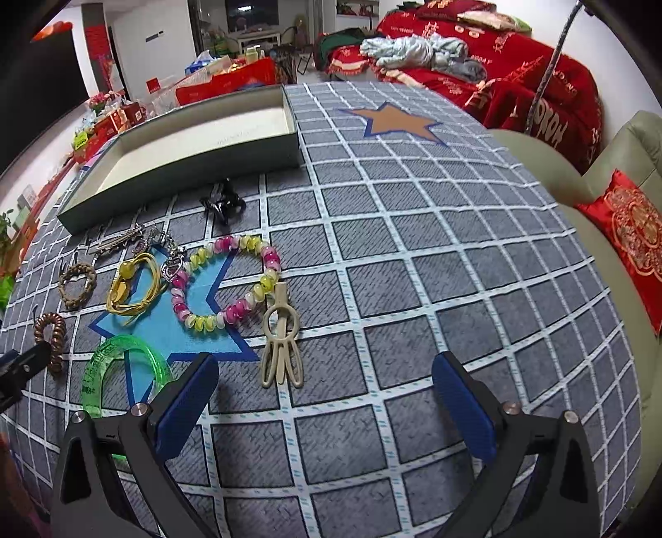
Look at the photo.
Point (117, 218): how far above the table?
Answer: It's 0.0 cm up.
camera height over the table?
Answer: It's 12.4 cm up.
